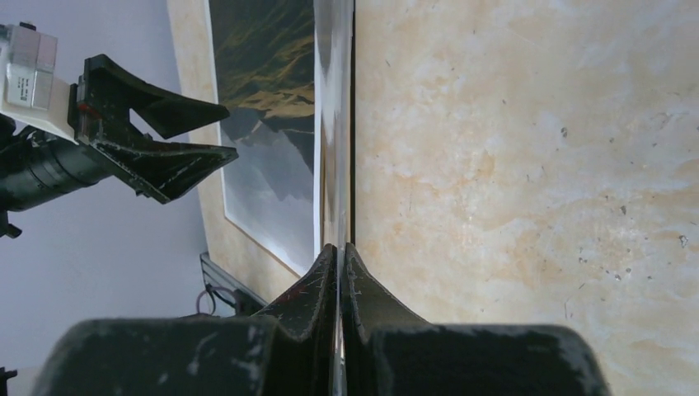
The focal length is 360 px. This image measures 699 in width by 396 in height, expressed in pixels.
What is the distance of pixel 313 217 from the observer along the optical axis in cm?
44.8

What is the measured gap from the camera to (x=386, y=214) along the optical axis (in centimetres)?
35.6

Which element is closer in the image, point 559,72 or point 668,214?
point 668,214

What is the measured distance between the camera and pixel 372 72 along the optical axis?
33.0 centimetres

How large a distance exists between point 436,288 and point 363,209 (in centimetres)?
11.0

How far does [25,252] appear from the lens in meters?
0.656

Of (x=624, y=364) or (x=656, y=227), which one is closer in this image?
(x=656, y=227)

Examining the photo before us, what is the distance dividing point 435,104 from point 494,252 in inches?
4.93

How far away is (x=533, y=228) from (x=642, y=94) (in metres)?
0.101

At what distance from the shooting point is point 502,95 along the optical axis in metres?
0.245

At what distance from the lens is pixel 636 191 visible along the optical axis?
0.199 metres

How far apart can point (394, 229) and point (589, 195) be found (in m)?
0.173

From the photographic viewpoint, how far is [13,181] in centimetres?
30.5

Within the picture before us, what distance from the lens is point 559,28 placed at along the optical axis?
8.30 inches

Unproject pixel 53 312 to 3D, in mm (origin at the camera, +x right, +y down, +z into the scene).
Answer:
(-588, 222, 700)

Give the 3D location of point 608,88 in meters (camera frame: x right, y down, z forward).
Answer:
(0.146, -0.063, 0.199)

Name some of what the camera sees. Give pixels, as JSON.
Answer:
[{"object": "thin clear pane", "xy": [333, 124]}]

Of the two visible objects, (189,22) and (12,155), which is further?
(189,22)
